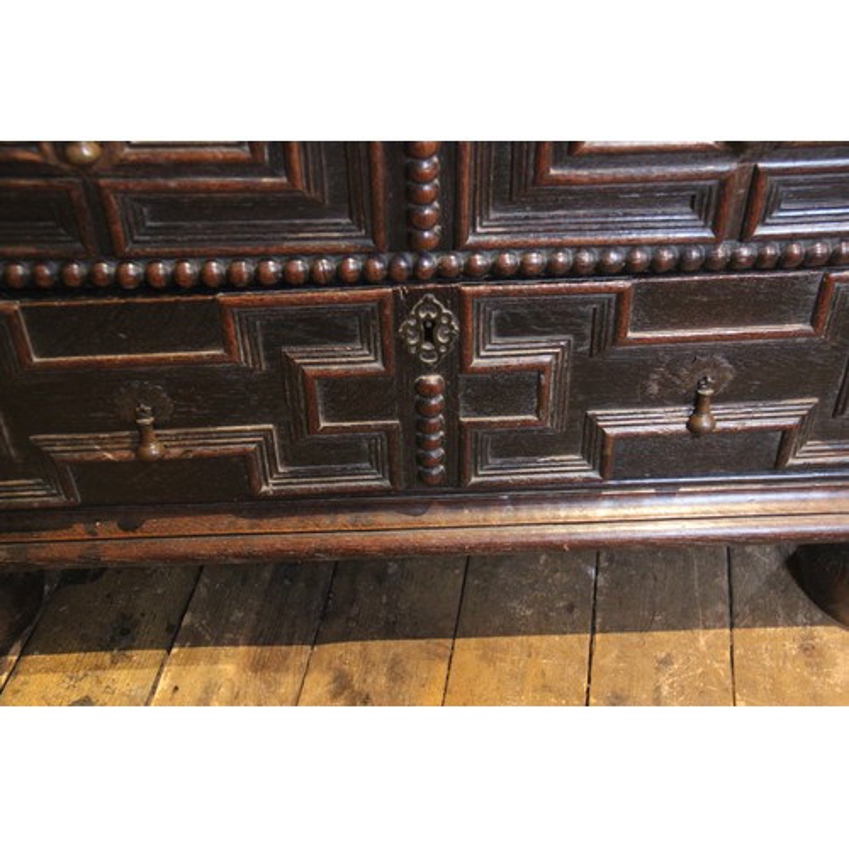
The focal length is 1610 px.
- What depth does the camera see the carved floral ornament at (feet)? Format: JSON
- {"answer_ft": 5.2}
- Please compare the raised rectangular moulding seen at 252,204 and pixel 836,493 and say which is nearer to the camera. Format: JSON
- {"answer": "raised rectangular moulding seen at 252,204"}
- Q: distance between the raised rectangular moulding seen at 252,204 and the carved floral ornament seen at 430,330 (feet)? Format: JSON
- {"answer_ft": 0.7}
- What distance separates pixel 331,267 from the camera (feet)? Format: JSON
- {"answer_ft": 5.0}
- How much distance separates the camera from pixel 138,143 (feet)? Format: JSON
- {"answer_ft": 4.8}
